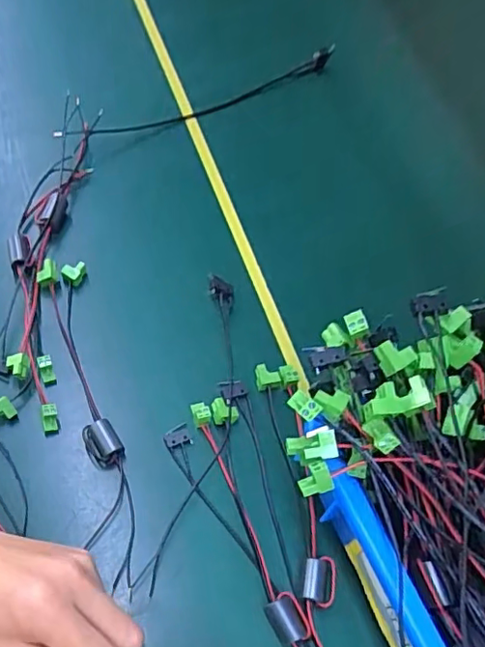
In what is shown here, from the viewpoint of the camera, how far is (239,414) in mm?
430

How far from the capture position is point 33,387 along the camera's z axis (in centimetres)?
41.9

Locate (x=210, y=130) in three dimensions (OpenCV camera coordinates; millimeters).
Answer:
(-43, -184, 650)

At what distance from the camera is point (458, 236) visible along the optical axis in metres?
0.89

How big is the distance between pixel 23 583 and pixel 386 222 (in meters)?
0.71

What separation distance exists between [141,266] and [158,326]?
6.0 centimetres

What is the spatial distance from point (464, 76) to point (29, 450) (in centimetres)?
68.8

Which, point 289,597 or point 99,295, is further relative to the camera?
point 99,295

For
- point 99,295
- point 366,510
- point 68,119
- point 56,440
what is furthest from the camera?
point 68,119

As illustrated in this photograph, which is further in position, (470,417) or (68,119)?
(68,119)

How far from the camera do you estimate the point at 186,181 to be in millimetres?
552

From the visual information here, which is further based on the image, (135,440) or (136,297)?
(136,297)

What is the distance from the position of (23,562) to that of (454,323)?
28.1cm

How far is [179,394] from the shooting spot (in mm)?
432

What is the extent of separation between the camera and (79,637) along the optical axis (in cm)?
24.4

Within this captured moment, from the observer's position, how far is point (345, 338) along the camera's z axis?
37.2cm

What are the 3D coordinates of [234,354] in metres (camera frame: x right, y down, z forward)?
(-0.010, 0.029, 0.458)

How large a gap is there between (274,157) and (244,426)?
1.321 ft

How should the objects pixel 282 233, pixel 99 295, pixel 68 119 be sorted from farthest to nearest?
pixel 282 233 > pixel 68 119 > pixel 99 295

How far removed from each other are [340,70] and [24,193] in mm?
342

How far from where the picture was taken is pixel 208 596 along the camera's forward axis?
0.35 metres

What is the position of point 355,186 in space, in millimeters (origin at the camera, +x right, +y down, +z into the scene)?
(126, -151, 809)

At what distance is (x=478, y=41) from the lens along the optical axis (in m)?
0.80
